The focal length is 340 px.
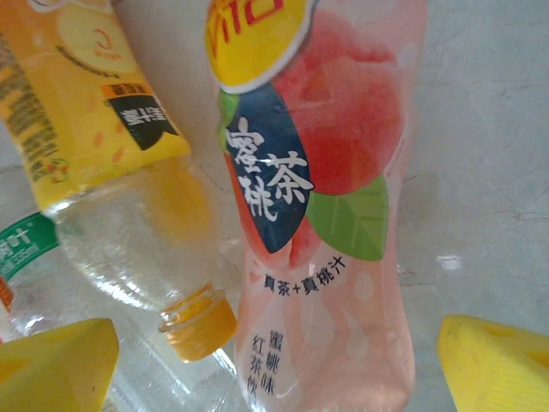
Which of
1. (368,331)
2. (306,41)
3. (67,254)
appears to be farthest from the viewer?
(67,254)

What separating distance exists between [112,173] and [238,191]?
1.72 inches

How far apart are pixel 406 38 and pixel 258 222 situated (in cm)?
6.7

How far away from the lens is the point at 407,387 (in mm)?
115

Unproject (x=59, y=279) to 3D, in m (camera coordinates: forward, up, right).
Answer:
(0.148, -0.032, -0.093)

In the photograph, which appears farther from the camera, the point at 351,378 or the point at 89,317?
the point at 89,317

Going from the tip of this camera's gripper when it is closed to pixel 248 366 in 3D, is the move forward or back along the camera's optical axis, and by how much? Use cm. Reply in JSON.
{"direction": "forward", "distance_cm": 2.7}

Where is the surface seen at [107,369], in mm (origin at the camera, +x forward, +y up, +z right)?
(89, -43, -43)

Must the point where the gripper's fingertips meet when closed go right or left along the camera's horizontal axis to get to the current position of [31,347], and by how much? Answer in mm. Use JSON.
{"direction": "left", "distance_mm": 53}

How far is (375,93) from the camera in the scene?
0.09m

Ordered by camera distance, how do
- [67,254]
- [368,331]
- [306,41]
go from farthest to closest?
[67,254] > [368,331] > [306,41]

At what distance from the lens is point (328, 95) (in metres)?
0.08

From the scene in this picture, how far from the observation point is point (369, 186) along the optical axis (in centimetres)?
9.2

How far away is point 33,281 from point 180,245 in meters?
0.07

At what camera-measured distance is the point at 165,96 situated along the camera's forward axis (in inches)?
6.37

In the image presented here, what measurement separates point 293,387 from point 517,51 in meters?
0.15

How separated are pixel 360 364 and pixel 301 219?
5.2 cm

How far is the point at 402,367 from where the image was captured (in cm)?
11.3

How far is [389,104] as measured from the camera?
88 millimetres

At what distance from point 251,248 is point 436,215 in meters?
0.09

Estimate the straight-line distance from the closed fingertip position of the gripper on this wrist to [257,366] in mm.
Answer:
31

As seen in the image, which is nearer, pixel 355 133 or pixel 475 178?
pixel 355 133

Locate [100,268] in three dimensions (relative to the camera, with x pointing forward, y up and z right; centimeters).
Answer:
(12.6, -2.3, -6.4)

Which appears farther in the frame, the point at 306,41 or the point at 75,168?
the point at 75,168

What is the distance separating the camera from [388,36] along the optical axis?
86mm

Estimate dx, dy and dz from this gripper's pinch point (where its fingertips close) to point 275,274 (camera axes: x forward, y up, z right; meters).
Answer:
(0.016, 0.013, 0.000)

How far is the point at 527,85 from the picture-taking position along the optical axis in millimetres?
129
